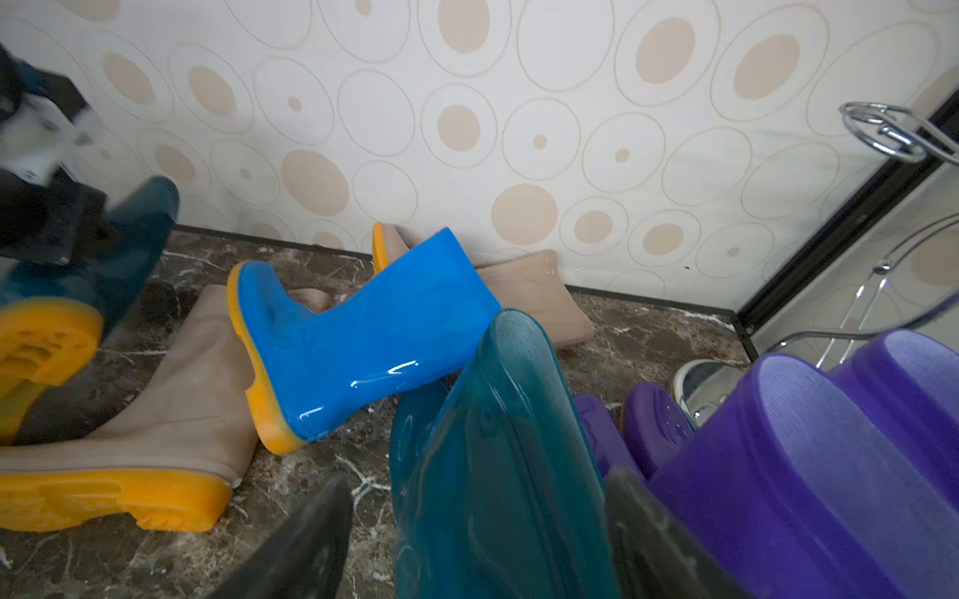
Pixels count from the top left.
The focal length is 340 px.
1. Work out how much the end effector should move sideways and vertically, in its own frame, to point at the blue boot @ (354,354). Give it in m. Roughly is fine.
0.14 metres to the left and 0.13 metres down
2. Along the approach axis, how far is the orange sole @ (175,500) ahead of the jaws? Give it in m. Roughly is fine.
0.12 metres
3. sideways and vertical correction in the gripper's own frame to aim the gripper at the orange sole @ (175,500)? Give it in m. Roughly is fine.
0.26 metres to the left and 0.18 metres down
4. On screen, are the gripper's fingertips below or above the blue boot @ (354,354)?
below
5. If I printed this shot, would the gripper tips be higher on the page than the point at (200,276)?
no
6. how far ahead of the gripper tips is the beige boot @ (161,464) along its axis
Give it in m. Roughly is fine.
0.14 metres
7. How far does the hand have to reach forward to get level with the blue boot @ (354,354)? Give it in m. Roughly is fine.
0.24 metres
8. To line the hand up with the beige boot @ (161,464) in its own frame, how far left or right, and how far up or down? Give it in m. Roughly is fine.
0.28 metres to the left and 0.17 metres down
